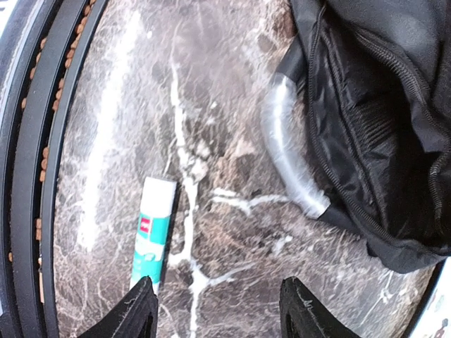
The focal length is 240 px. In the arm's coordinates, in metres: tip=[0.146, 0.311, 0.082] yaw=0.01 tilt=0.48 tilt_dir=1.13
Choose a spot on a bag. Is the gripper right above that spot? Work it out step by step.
Bag: pixel (378, 120)
Where the gripper would land: (197, 241)
Gap right in the image ~ 0.126 m
Gap up in the image ~ 0.086 m
Image right, in the arm's axes = (cos(yaw), sin(yaw)) = (cos(0.01), sin(0.01)) = (1.000, 0.010)
Image up, in the arm's axes = (-sin(yaw), cos(yaw)) = (-0.010, 1.000)
Move = gap right * image right + gap up * image up = 0.126 * (1.000, 0.010) + 0.086 * (-0.010, 1.000) = (0.125, 0.087) m
Target = tip + move = (0.146, 0.311) + (0.125, 0.087) = (0.271, 0.398) m
Distance to move = sqrt(0.125**2 + 0.087**2) = 0.152 m
Lined up (within 0.02 m)? 0.152 >= 0.02, so no
